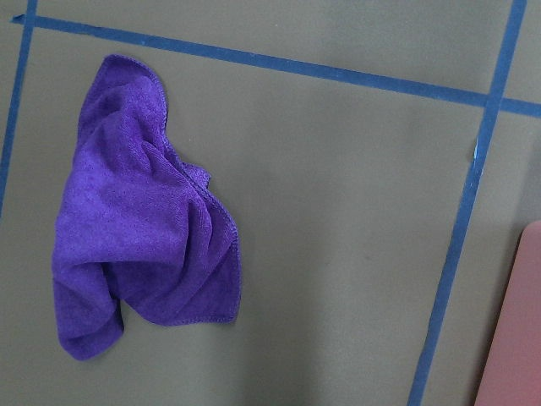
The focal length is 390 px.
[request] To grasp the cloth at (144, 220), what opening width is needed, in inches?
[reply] Around 4.5 inches
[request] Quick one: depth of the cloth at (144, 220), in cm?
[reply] Around 29.6 centimetres
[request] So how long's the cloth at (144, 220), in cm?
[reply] Around 22.6 centimetres
